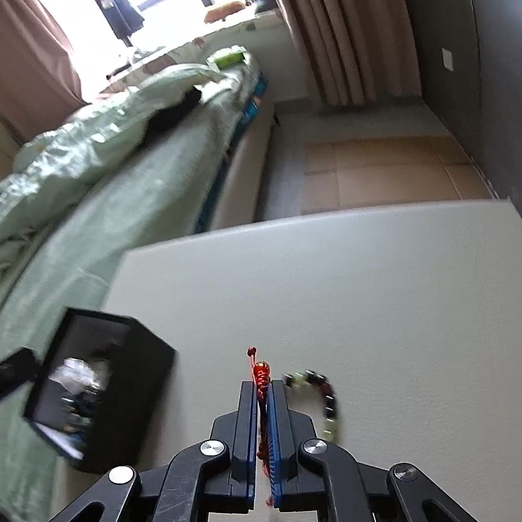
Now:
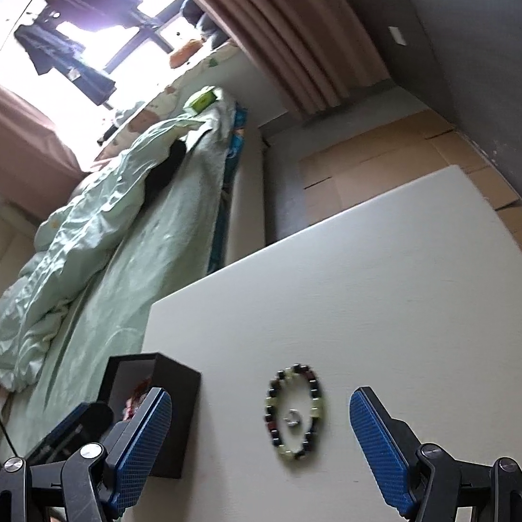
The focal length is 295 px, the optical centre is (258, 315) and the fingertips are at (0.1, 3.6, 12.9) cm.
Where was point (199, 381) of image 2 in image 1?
[172, 361]
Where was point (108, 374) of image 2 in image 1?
[63, 327]
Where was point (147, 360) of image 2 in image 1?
[115, 322]
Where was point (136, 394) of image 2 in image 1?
[91, 358]
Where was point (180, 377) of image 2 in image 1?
[151, 352]
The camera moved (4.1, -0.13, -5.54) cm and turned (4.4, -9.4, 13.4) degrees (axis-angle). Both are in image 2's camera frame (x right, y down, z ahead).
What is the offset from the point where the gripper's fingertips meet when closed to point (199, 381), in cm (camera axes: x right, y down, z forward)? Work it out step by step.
In image 1: (172, 361)
Lens distortion: small
Corrected for the turn = (172, 361) rotated by (-4.4, 9.4, -13.4) degrees = (236, 396)
Shift in x = 236 - 199 = 37 px
Pixels from centre = 236 - 258 = -22 px
Depth = (focal length · move right - pixels from centre · move ahead) / shift = (295 · 4.1 - (-22) · (-5.54)) / 37 = (1209.5 - 121.88) / 37 = 1087.62 / 37 = 29.4 cm
Right of the camera ≈ -6.1 cm
Down from the camera ≈ 6.8 cm
From the fingertips = (right, down, depth) - fingertips = (-6.1, 6.8, 29.4) - (0.1, 3.6, 12.9) = (-6.2, 3.2, 16.5) cm
Between the fingers? no
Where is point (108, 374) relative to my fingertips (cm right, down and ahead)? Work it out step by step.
In image 1: (63, 327)
Lens distortion: too large to triangulate
Estimated depth ≈ 30.4 cm
Right of the camera ≈ -17.2 cm
Down from the camera ≈ 6.8 cm
From the fingertips = (right, down, depth) - fingertips = (-17.2, 6.8, 30.4) - (0.1, 3.6, 12.9) = (-17.3, 3.2, 17.5) cm
Between the fingers? no
